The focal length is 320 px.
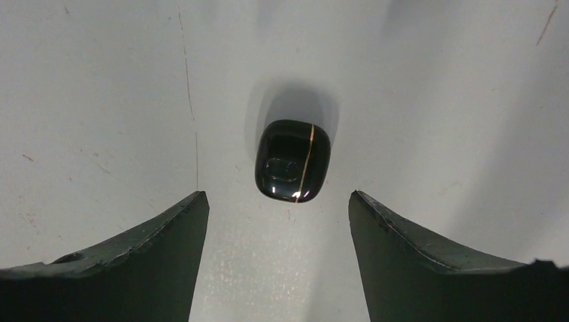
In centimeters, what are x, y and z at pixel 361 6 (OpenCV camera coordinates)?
(4.2, -8.6, 17.9)

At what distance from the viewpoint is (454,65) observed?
0.19 meters

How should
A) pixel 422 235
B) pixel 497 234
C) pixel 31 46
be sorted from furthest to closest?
pixel 497 234 → pixel 31 46 → pixel 422 235

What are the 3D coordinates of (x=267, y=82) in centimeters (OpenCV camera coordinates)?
(-1.0, -4.8, 19.7)

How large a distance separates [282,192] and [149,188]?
0.327 feet

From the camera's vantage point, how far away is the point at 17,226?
246 mm

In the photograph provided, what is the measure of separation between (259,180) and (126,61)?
0.355 ft

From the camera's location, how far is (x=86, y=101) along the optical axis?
20.4cm

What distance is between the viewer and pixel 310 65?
193 mm

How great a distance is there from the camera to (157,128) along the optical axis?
0.691ft

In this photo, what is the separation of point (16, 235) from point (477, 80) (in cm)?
34.9

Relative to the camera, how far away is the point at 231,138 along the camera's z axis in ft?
0.70

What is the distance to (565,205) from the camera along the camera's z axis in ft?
0.75

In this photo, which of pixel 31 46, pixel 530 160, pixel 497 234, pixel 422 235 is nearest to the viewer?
pixel 422 235

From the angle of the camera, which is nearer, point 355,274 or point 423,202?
point 423,202

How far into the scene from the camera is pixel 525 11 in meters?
0.18

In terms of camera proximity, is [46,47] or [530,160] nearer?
[46,47]

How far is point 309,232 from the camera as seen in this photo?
244mm

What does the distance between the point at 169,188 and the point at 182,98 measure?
6.7cm

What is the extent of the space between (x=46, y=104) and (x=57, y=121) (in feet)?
0.04

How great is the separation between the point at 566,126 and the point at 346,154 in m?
0.14

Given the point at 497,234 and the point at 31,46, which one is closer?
the point at 31,46

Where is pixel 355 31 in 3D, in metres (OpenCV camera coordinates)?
(0.040, -0.074, 0.184)
